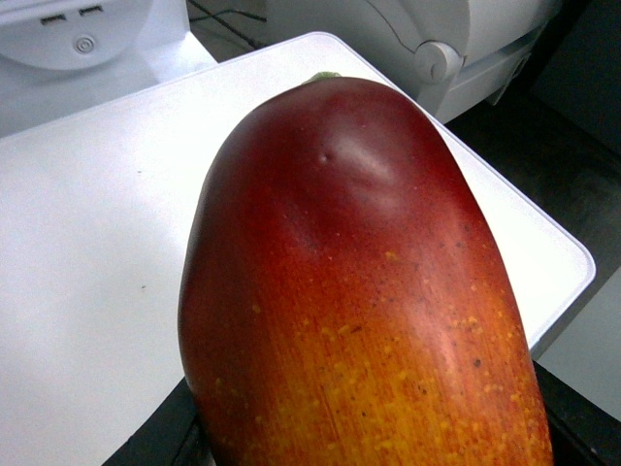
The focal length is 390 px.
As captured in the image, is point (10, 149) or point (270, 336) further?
point (10, 149)

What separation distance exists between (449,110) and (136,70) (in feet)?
0.87

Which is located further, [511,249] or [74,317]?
[511,249]

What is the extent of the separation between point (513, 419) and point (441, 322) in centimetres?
1.9

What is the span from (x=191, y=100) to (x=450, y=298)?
243mm

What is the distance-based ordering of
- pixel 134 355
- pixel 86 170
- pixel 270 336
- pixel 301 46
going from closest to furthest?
pixel 270 336 < pixel 134 355 < pixel 86 170 < pixel 301 46

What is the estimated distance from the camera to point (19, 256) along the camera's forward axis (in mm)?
187

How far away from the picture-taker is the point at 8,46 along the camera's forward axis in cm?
25.4

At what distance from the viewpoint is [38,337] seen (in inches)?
6.67

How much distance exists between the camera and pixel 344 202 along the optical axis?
0.07 meters

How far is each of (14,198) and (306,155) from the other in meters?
0.21

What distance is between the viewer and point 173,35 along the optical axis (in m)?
0.33

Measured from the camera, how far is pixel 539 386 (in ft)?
0.23

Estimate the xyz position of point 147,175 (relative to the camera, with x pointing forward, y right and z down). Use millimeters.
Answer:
(221, -98, -38)

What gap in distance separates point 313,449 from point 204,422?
2.3 cm

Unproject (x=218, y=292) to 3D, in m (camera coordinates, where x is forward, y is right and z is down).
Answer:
(0.067, -0.017, 0.009)

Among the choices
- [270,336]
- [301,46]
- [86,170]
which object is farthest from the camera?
[301,46]

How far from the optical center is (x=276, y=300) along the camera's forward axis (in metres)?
0.06

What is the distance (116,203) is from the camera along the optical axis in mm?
209

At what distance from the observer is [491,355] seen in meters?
0.06

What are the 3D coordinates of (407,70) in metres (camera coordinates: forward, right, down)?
(0.304, 0.068, -0.134)

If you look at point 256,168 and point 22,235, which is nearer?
point 256,168

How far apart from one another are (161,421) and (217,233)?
35 millimetres
